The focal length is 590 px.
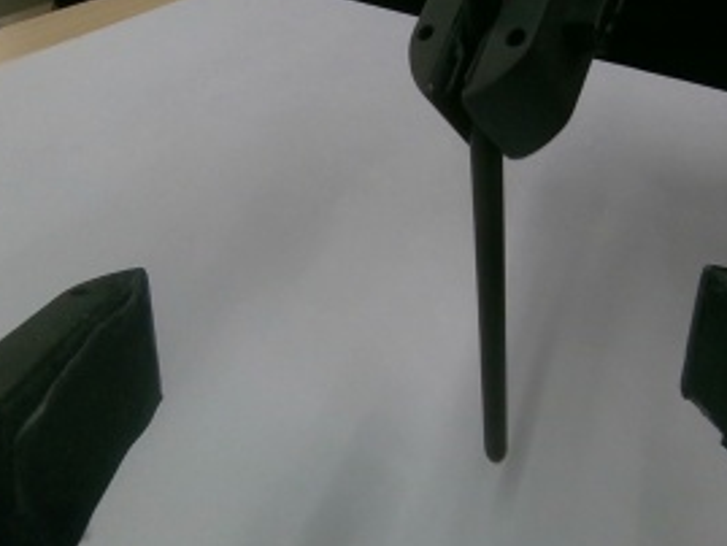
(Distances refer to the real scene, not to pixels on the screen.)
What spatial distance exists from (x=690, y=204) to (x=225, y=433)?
0.864 feet

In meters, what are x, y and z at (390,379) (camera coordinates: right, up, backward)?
(0.009, -0.037, -0.208)

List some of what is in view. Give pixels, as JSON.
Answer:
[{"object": "thin black-handled makeup brush", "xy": [487, 295]}]

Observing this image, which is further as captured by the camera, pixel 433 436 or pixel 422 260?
pixel 422 260

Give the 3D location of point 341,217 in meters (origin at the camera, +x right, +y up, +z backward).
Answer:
(-0.010, 0.026, -0.276)

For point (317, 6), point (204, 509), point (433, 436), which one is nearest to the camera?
point (204, 509)

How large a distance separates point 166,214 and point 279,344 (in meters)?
0.094

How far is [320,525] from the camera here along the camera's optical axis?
168mm

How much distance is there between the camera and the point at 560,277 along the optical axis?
0.846 ft

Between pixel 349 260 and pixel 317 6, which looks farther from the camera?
pixel 317 6

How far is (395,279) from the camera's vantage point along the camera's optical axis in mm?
246

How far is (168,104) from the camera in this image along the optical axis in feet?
1.120

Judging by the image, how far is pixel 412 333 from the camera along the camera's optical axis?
22.5 cm

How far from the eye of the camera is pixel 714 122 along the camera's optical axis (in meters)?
0.382

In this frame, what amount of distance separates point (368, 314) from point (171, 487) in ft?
0.310

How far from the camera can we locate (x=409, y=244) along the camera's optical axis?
0.264 m

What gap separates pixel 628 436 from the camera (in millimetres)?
199
